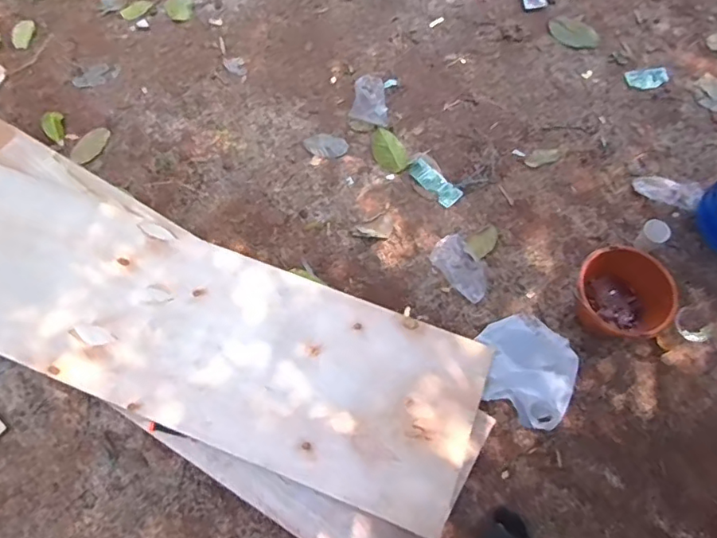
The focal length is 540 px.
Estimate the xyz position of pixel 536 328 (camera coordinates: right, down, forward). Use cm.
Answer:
(47.8, 15.8, 145.2)

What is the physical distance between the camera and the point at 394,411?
1369 millimetres

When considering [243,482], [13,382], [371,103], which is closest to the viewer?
[243,482]

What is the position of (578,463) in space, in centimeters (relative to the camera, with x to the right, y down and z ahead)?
(55.8, 49.1, 137.8)

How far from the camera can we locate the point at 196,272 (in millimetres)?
1496

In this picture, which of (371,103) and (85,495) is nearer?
(85,495)

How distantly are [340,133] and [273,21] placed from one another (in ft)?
1.696

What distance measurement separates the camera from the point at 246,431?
1334 mm

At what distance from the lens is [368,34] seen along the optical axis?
1.874 m

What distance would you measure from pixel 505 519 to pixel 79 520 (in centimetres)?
103.7

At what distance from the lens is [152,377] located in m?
1.383

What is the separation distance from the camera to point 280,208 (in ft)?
5.429

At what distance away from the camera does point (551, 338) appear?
1.441 m

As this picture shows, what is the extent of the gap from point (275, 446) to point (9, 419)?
0.728 m

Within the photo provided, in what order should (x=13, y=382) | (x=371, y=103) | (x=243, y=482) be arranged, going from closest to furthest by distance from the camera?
(x=243, y=482), (x=13, y=382), (x=371, y=103)

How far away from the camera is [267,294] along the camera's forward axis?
4.884 feet

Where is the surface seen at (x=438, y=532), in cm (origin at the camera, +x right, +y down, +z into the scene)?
(18.4, 60.0, 125.6)

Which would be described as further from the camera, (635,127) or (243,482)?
(635,127)

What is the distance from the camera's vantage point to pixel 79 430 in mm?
1447

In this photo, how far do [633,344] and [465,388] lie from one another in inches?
19.91

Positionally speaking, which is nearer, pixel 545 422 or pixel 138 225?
pixel 545 422

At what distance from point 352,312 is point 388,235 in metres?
0.284

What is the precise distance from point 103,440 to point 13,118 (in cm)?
110.9
